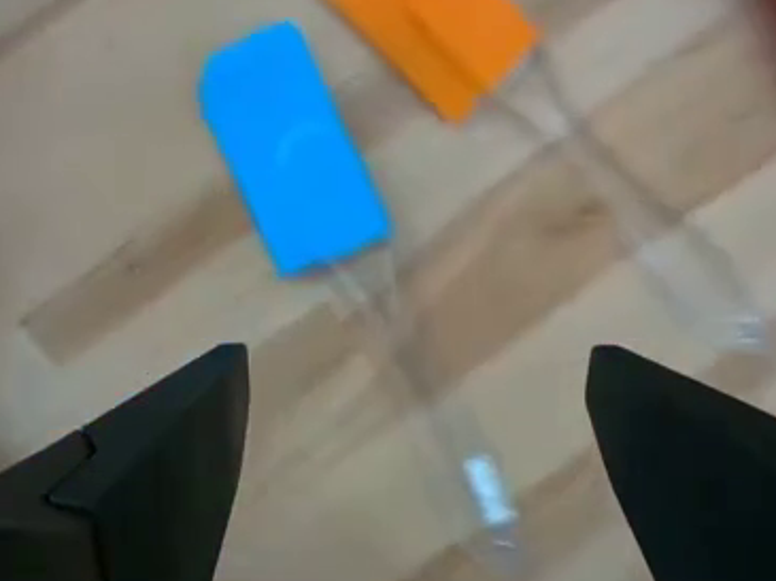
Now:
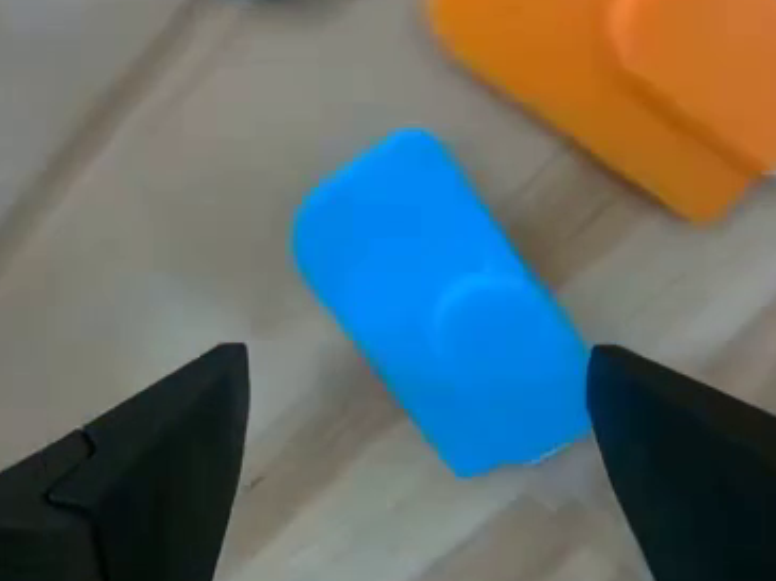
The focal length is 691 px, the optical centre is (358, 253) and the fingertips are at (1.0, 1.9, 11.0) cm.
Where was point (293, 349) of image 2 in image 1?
[185, 168]
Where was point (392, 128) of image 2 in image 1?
[275, 25]
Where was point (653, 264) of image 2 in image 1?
[423, 146]
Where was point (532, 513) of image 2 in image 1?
[328, 320]
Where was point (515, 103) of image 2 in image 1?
[352, 23]
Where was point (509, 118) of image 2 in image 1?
[347, 31]
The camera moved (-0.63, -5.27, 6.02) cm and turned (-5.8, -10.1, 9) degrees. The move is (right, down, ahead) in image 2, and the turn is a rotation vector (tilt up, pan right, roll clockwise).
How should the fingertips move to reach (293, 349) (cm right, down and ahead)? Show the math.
Same point in image 1: (185, 168)
Lens distortion: small
Corrected for the turn = (185, 168) rotated by (5.8, 10.1, -9) degrees = (292, 118)
Shift in y = 118 − 349 = -231 px
Pixels from centre = 118 − 253 = -135 px
Depth = (focal length × move down − pixels from centre × move ahead) / shift = (691 × (-5.27) − (-135) × 6.02) / (-231) = (-3641.57 − (-812.7)) / (-231) = -2828.87 / (-231) = 12.2 cm
Right of the camera = (x − centre x) × depth / focal length = (293 − 358) × 12.2 / 691 = -1.1 cm
Down from the camera = (y − centre y) × depth / focal length = (349 − 253) × 12.2 / 691 = 1.7 cm
Offset = (right, down, depth) − fingertips = (-1.1, 1.7, 12.2) − (1.0, 1.9, 11.0) = (-2.1, -0.2, 1.2) cm
Between the fingers? maybe
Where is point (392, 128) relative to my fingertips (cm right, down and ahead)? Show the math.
Same point in image 1: (275, 25)
Lens distortion: small
Corrected for the turn = (275, 25) rotated by (5.8, 10.1, -9) degrees = (355, -46)
Shift in y = -46 − 128 = -174 px
Pixels from centre = -46 − 253 = -299 px
Depth = (focal length × move down − pixels from centre × move ahead) / shift = (691 × (-5.27) − (-299) × 6.02) / (-174) = (-3641.57 − (-1799.98)) / (-174) = -1841.59 / (-174) = 10.6 cm
Right of the camera = (x − centre x) × depth / focal length = (392 − 358) × 10.6 / 691 = 0.5 cm
Down from the camera = (y − centre y) × depth / focal length = (128 − 253) × 10.6 / 691 = -1.9 cm
Offset = (right, down, depth) − fingertips = (0.5, -1.9, 10.6) − (1.0, 1.9, 11.0) = (-0.5, -3.8, -0.4) cm
Between the fingers? no
